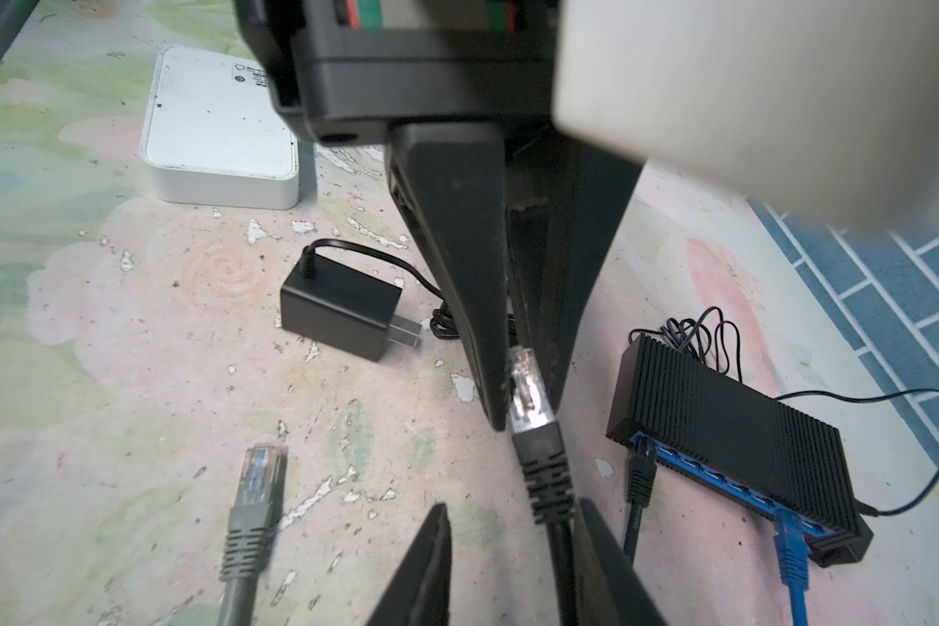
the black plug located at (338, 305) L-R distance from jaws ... 0.075 metres left
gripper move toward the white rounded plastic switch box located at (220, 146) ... 0.153 metres left, 0.063 metres up, 0.163 metres forward
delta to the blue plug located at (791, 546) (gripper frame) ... 0.157 metres right, 0.118 metres down, 0.067 metres forward
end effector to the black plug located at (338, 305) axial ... 0.097 metres
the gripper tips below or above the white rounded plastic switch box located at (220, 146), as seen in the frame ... below
